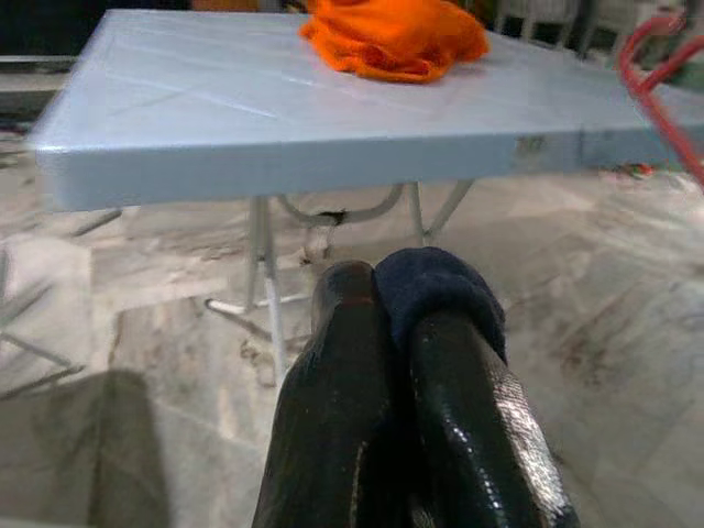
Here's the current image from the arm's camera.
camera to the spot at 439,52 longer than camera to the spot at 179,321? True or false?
false
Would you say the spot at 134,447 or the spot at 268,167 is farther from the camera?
the spot at 134,447
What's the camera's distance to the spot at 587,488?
90.2 cm
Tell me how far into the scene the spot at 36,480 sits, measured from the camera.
84.2 cm
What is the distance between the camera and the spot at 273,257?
86.3 cm
